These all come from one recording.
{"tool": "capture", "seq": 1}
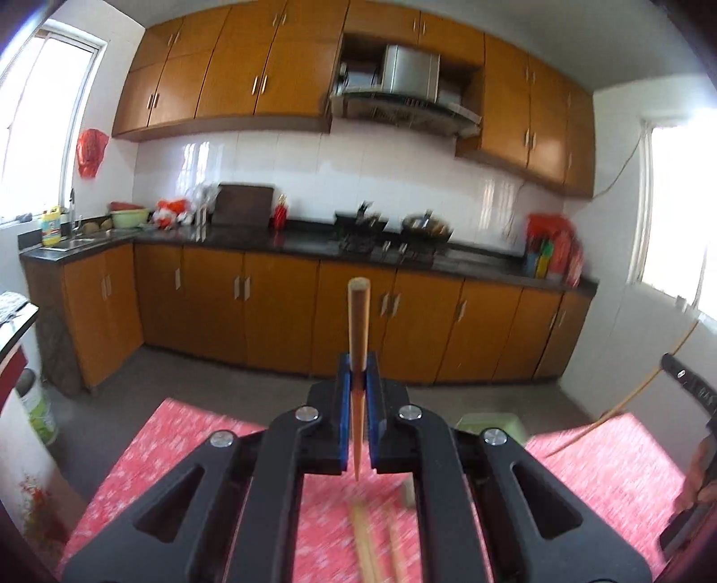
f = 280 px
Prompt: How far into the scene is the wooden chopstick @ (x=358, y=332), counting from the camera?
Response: I'd say 0.10 m.

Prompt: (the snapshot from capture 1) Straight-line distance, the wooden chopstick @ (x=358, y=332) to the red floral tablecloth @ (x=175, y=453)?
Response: Straight line: 0.42 m.

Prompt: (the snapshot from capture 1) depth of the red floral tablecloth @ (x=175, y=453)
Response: 0.30 m from the camera.

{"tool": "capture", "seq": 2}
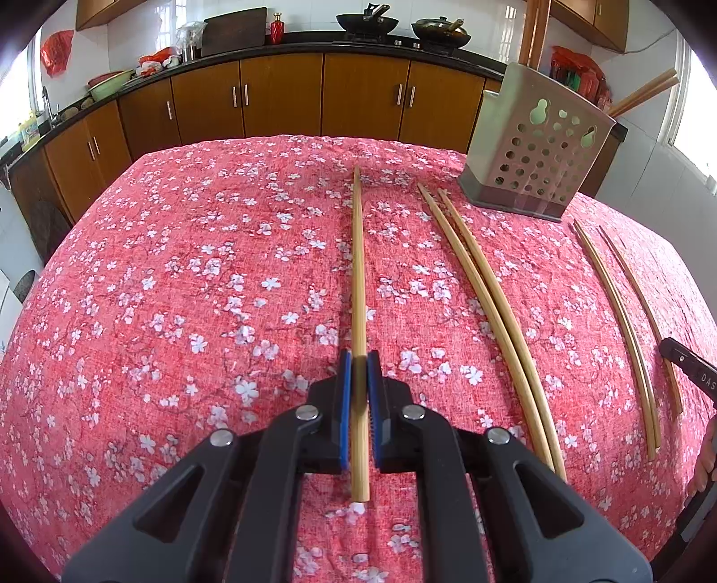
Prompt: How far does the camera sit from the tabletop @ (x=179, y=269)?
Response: It's about 0.16 m away.

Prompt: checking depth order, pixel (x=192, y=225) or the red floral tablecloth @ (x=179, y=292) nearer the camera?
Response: The red floral tablecloth @ (x=179, y=292) is closest.

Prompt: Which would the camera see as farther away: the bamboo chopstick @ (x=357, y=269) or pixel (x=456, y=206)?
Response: Pixel (x=456, y=206), it's more distant.

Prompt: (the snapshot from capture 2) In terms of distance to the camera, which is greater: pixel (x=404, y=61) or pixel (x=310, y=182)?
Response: Pixel (x=404, y=61) is deeper.

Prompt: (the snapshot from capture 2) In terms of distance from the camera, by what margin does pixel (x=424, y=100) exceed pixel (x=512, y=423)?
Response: It's 0.91 m deeper.

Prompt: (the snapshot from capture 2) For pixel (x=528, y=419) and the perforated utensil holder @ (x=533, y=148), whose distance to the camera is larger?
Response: The more distant is the perforated utensil holder @ (x=533, y=148).

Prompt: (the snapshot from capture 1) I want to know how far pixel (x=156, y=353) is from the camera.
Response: About 1.40 m from the camera.

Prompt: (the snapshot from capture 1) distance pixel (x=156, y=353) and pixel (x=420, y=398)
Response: Straight line: 1.68 m.

